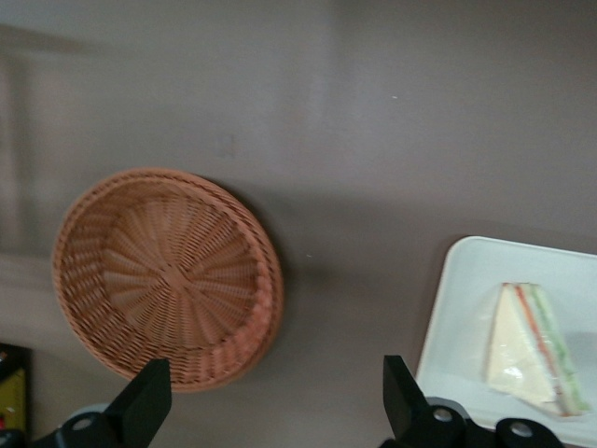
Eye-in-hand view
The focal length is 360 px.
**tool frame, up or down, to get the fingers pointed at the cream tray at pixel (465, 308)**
down

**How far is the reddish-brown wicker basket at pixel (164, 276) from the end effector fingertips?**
around 36.2 cm

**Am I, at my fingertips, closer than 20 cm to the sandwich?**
no

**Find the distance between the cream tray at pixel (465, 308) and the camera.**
around 47.1 cm

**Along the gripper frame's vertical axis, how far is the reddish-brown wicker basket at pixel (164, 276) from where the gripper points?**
down by 6.4 cm

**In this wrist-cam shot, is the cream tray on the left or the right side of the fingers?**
right

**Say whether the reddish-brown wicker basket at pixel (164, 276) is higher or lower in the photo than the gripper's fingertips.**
higher

